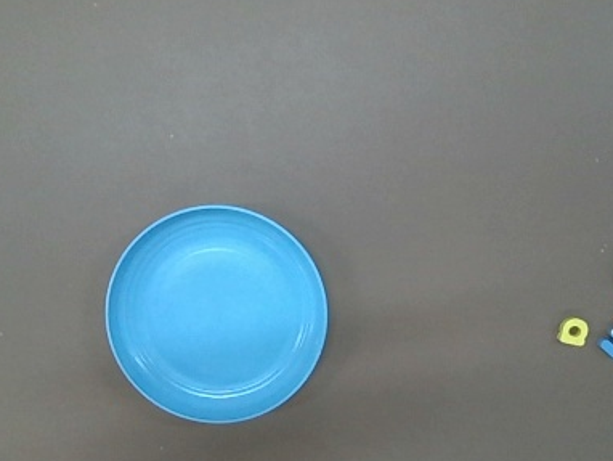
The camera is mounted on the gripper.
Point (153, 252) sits 21.7in from the camera.
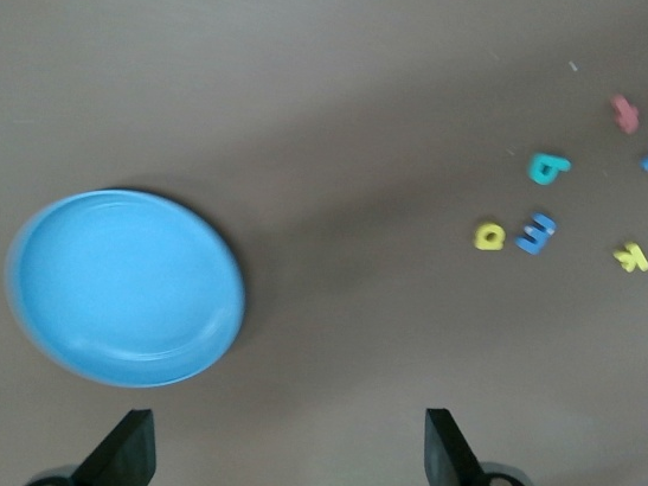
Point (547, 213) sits 17.1in from the camera.
